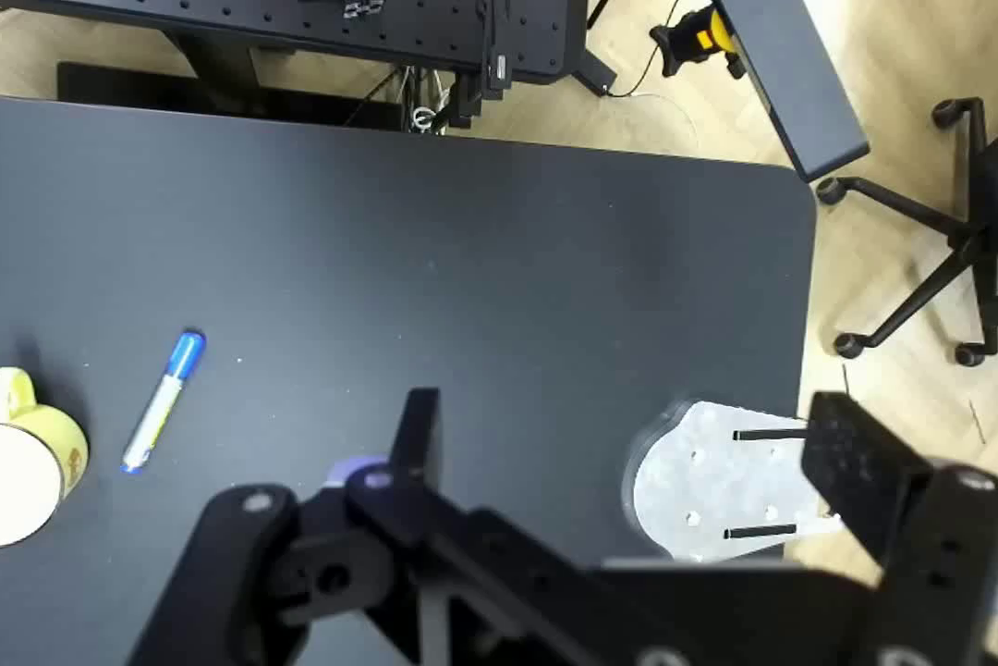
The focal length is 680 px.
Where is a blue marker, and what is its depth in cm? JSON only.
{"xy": [190, 343], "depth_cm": 57.7}
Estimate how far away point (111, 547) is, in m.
0.59
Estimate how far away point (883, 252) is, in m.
1.78
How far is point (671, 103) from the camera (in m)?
1.56
